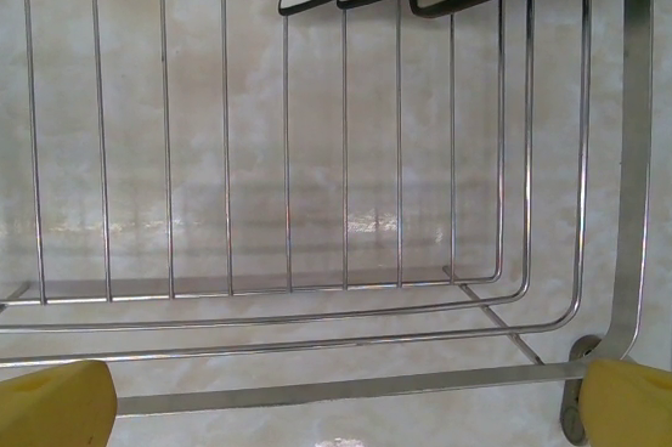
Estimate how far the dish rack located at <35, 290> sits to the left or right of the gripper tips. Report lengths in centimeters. 16.6 centimeters left, more or less.
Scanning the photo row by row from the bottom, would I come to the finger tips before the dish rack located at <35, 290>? Yes.
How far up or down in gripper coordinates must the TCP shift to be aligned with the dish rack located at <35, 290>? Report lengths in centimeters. You'd move 8.0 centimeters down.
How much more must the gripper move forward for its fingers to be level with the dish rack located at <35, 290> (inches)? It's 5.5 inches.
